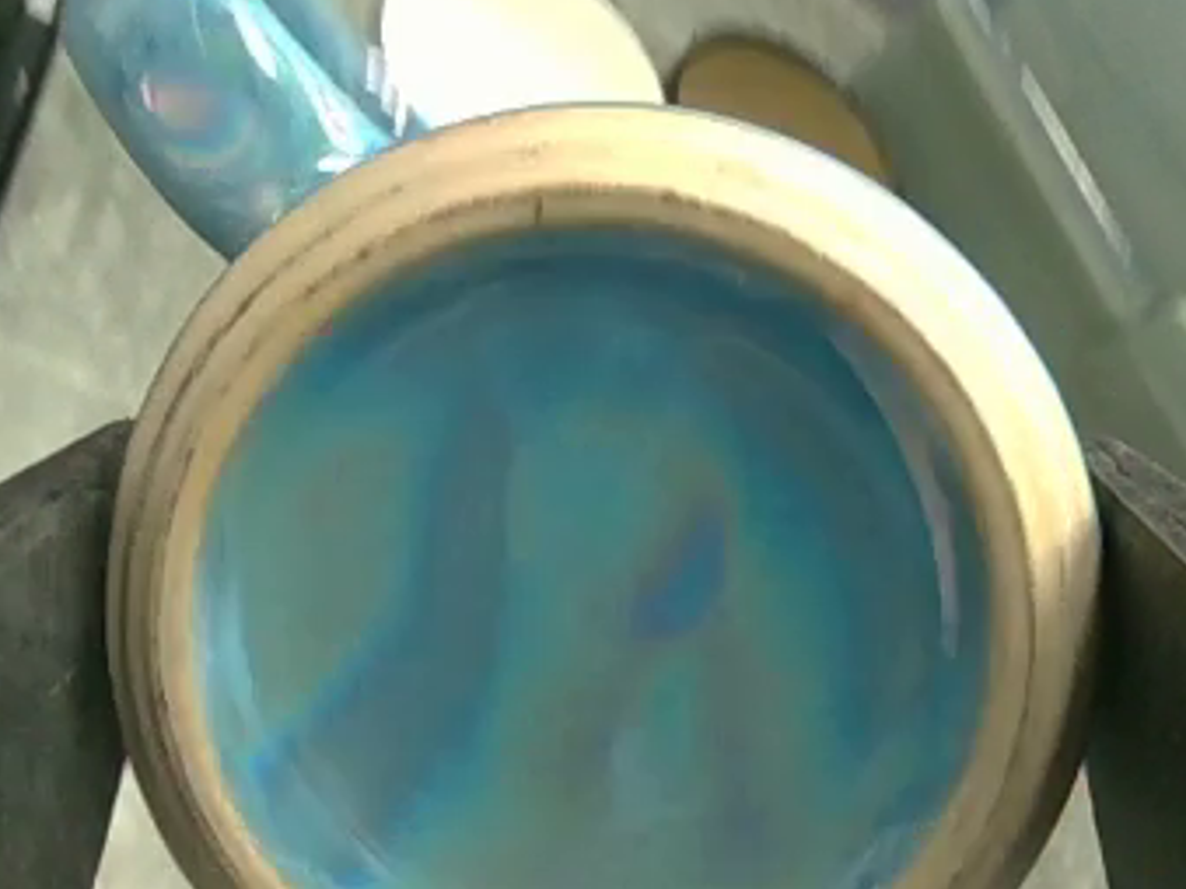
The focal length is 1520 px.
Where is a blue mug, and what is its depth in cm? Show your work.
Position in the image: (603, 603)
Endpoints: (116, 523), (1075, 447)
Span in the image = sqrt((1075 - 116)^2 + (523 - 447)^2) = 962 px
Physical span: about 7.7 cm
Depth = focal length * physical span / span in the image = 1520 * 7.7 / 962 = 12.2 cm
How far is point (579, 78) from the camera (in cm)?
55.6
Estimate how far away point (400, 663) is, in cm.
12.0
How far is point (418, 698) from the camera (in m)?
0.12
